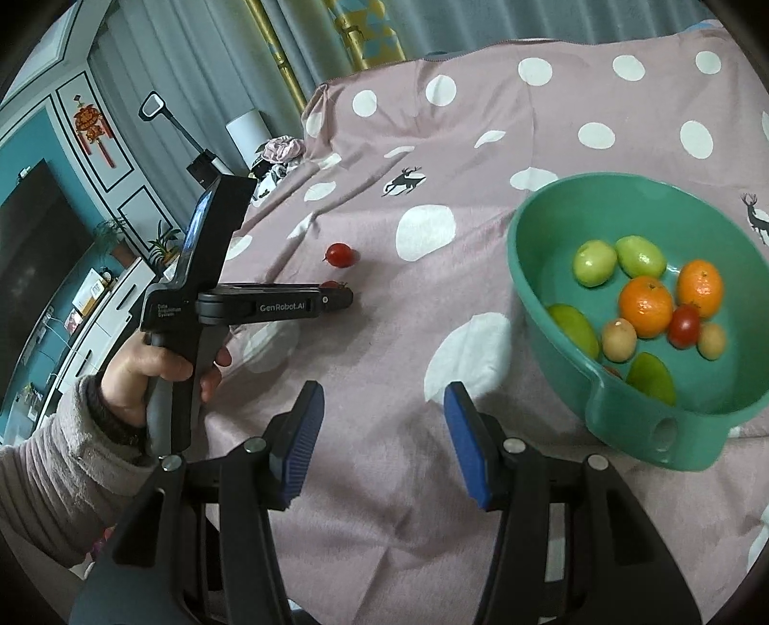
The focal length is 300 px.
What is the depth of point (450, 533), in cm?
10.5
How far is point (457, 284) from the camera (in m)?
0.24
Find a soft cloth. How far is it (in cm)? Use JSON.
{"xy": [417, 170], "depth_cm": 44.9}
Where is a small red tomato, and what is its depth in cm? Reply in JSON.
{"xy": [340, 255], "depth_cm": 31.9}
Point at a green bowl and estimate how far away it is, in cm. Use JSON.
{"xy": [546, 239], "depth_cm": 19.0}
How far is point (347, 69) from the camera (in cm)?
84.3
